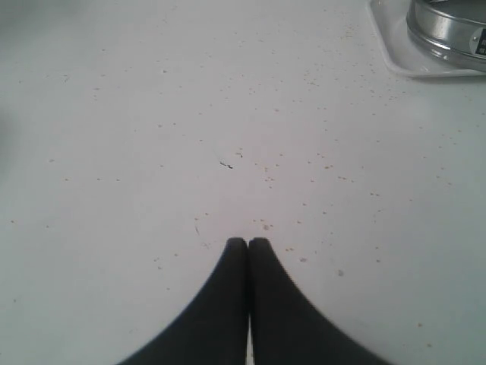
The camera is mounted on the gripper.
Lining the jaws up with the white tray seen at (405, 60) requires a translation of 177 millimetres to the right and 35 millimetres up.
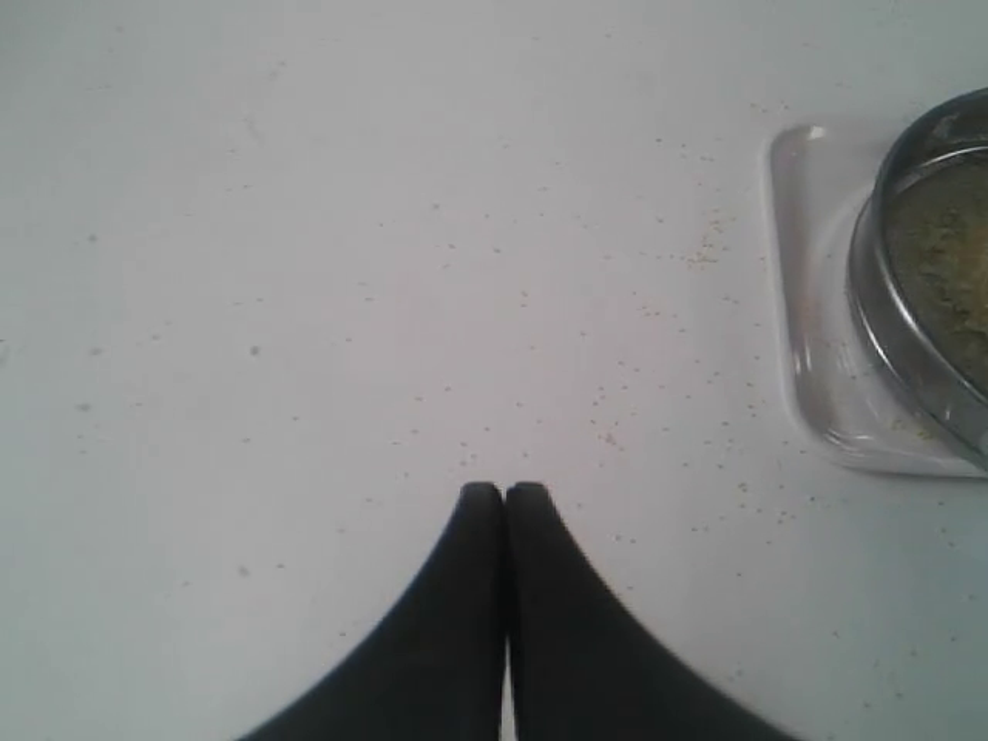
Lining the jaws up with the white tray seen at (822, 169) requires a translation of 177 millimetres to the right and 11 millimetres up.
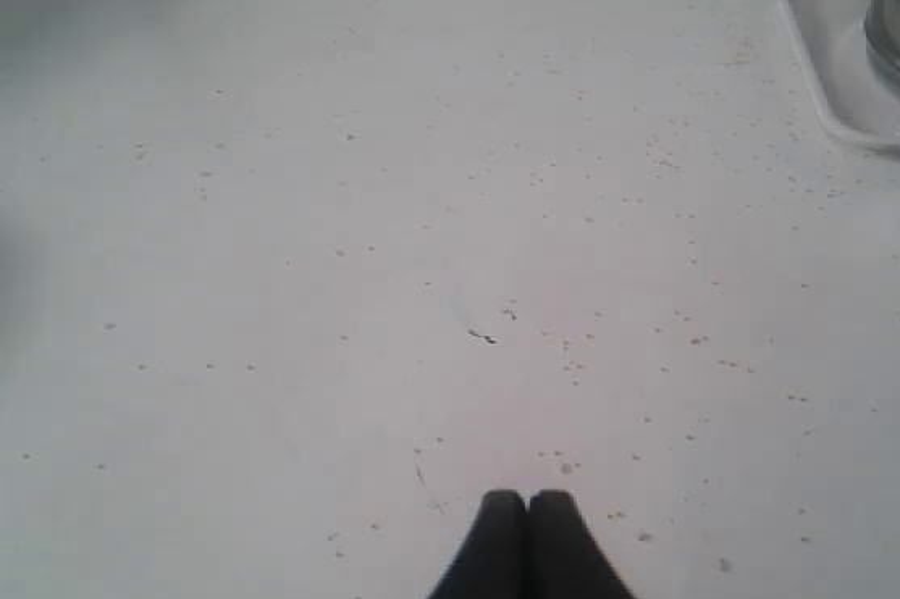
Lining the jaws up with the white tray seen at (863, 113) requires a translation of 177 millimetres to the right and 35 millimetres up.
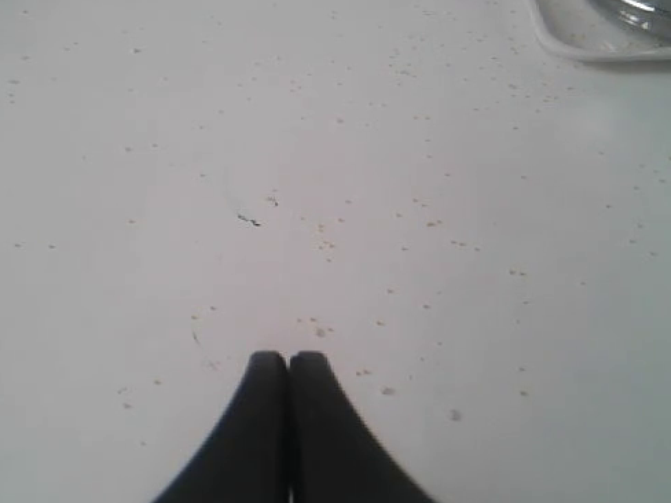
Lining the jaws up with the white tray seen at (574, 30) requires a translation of 177 millimetres to the right and 35 millimetres up.
